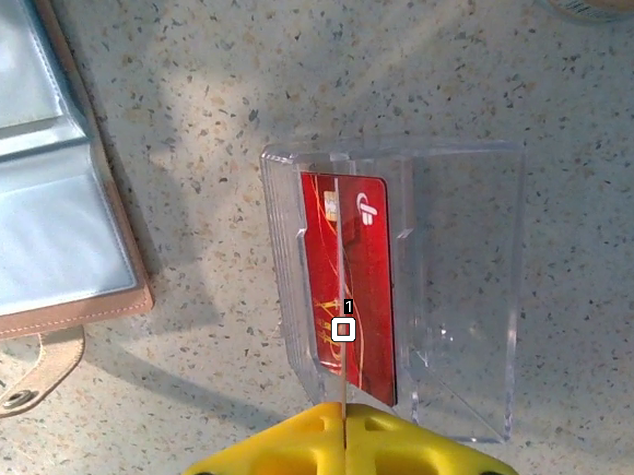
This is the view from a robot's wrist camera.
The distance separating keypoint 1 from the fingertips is 2.7 inches.
